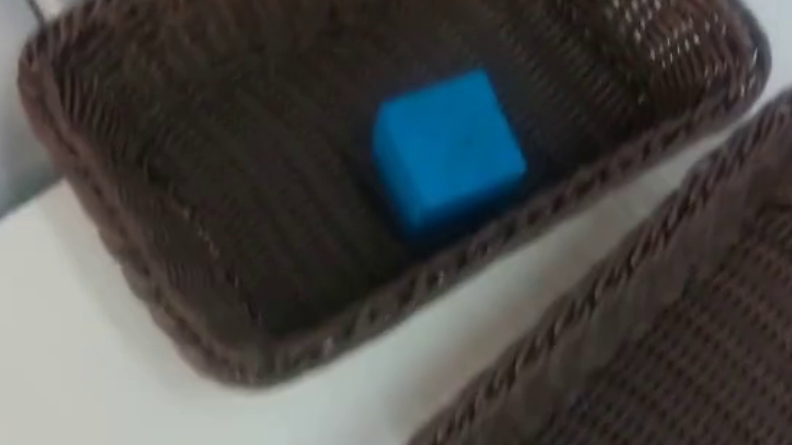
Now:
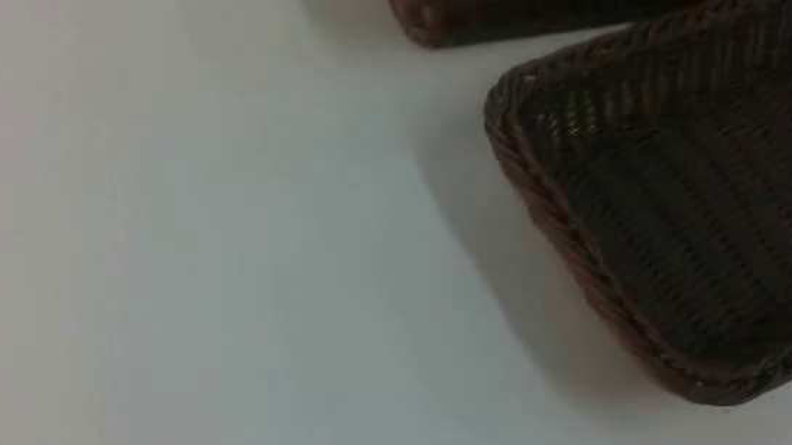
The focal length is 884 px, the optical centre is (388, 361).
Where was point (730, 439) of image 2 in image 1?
out of view
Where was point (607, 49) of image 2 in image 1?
[507, 380]
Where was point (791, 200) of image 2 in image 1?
[762, 437]
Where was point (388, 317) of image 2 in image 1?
out of view
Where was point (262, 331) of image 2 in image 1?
out of view
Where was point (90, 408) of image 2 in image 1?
out of view
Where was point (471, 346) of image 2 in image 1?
out of view
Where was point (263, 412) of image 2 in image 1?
out of view
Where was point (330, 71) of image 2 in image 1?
[180, 430]
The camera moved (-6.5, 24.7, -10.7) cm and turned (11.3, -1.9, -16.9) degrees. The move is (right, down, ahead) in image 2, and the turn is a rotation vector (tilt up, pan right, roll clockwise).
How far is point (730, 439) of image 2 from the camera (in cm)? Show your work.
Match in image 1: out of view, so can't triangulate
Estimated depth ~ 43.5 cm
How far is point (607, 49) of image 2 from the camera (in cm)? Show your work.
Match in image 1: (507, 380)
Lens distortion: small
Without the rotation = (507, 380) rotated by (-11.3, 1.9, 16.9) degrees = (503, 595)
Parallax in y = 595 - 49 = 546 px
Pixels from centre = 595 - 361 = 234 px
Depth = (focal length * move down - pixels from centre * move ahead) / parallax = (884 * 24.7 - 234 * (-10.7)) / 546 = (21834.8 - (-2503.8)) / 546 = 24338.6 / 546 = 44.6 cm
